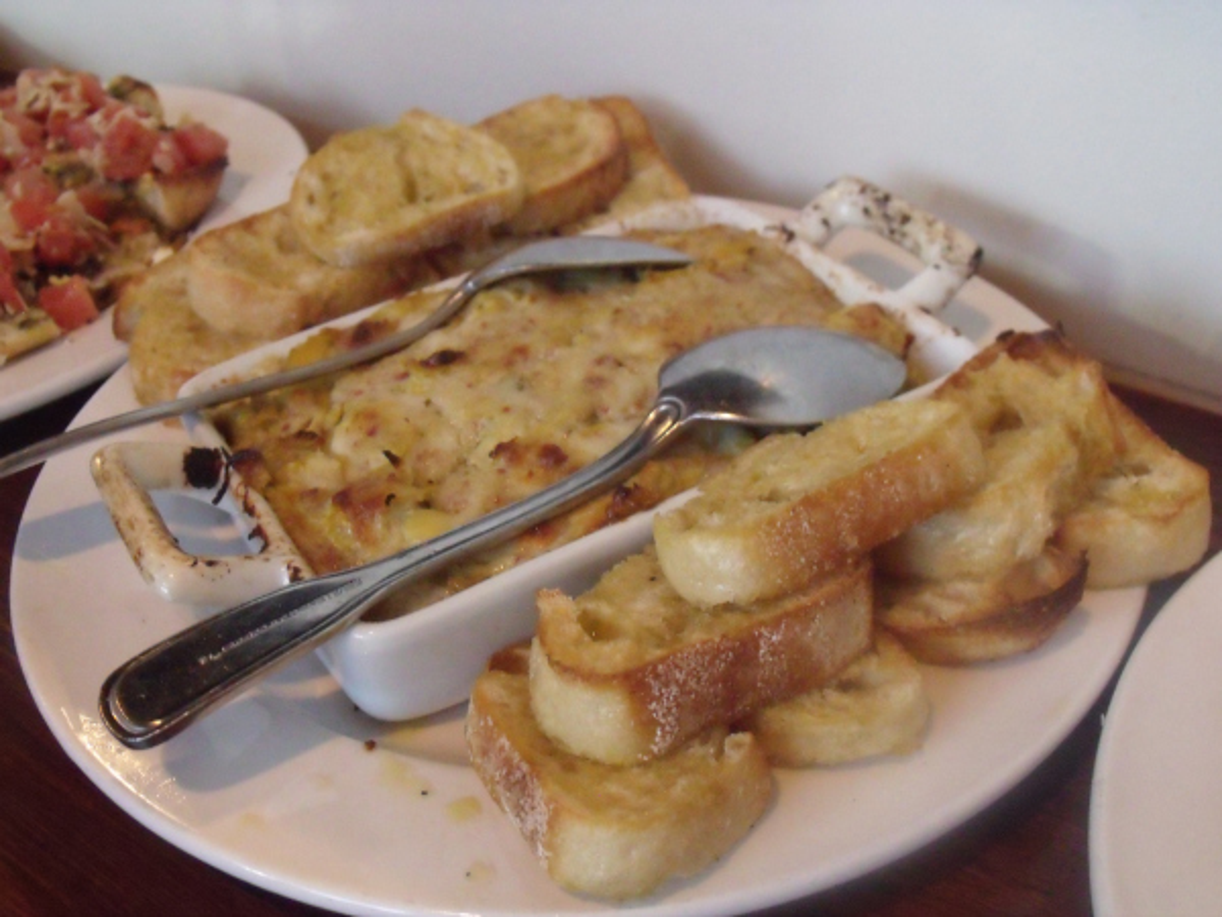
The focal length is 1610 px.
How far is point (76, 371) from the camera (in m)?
0.514
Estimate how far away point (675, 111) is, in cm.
61.3
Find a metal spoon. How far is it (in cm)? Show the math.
Position in the image: (345, 596)
Opposite edges: (106, 718), (858, 339)
Size in the image = √((858 − 106)² + (718 − 339)²) = 842 px
Real size ≈ 21.0 cm
Distance from the camera = focal length × real size ÷ size in the image = 1610 × 21.0 ÷ 842 = 40.2 cm
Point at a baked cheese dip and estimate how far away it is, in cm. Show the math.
Position in the image: (510, 404)
Opposite edges: (265, 496), (876, 306)
Size in the image = √((876 − 265)² + (496 − 306)²) = 640 px
Real size ≈ 17.7 cm
Distance from the camera = focal length × real size ÷ size in the image = 1610 × 17.7 ÷ 640 = 44.5 cm
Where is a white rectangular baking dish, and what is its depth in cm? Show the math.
Position in the image: (504, 600)
Opposite edges: (174, 600), (974, 245)
Size in the image = √((974 − 174)² + (600 − 245)²) = 875 px
Real size ≈ 21.7 cm
Distance from the camera = focal length × real size ÷ size in the image = 1610 × 21.7 ÷ 875 = 39.9 cm
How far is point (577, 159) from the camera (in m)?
0.553
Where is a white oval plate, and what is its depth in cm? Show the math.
Position in the image: (420, 781)
Opposite edges: (45, 716), (1039, 757)
Size in the image = √((1039 − 45)² + (757 − 716)²) = 995 px
Real size ≈ 22.8 cm
Distance from the camera = focal length × real size ÷ size in the image = 1610 × 22.8 ÷ 995 = 36.9 cm
